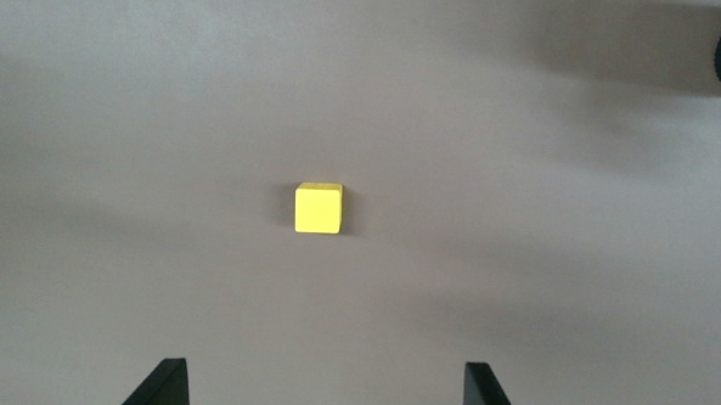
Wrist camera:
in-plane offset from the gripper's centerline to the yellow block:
3.3 cm to the left / 2.1 cm up
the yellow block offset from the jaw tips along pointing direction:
36.0 cm
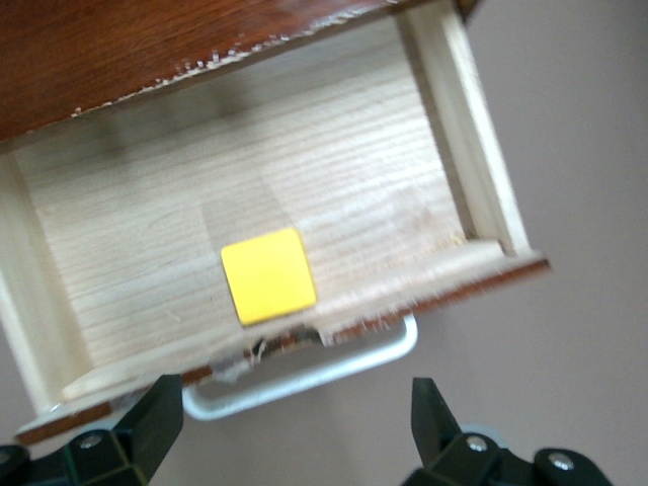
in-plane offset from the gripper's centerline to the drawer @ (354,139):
3.3 cm to the right / 12.2 cm up
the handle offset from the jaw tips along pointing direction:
9.2 cm
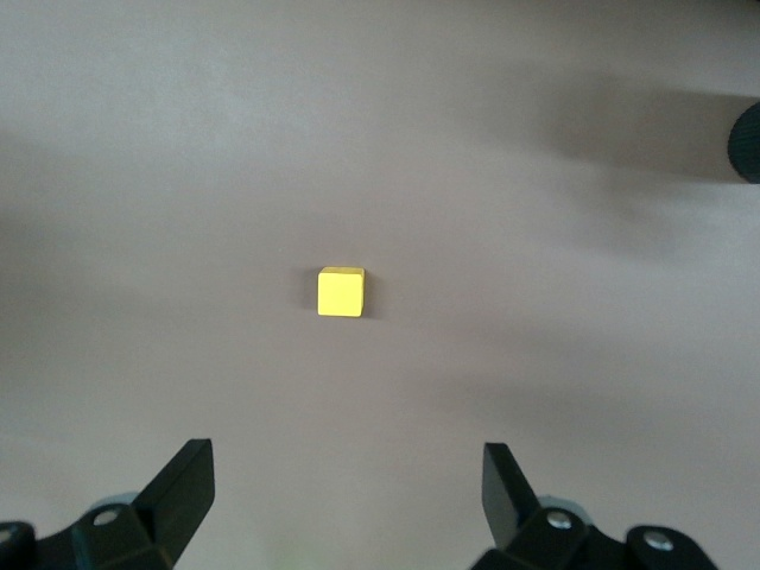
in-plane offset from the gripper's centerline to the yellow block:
3.3 cm to the left / 2.1 cm up
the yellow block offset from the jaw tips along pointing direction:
36.0 cm
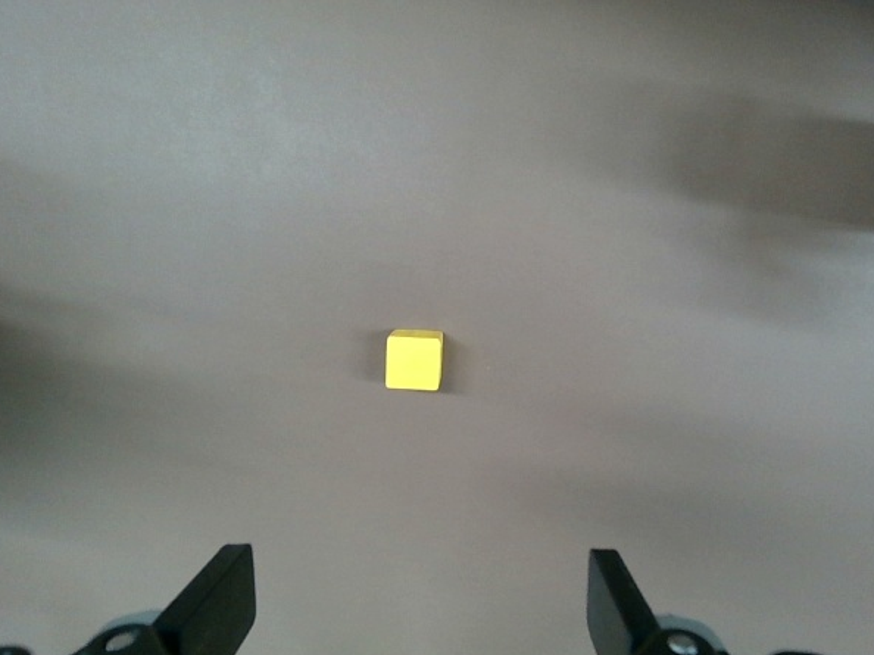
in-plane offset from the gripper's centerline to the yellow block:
3.3 cm to the left / 2.3 cm up
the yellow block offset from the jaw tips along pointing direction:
36.4 cm
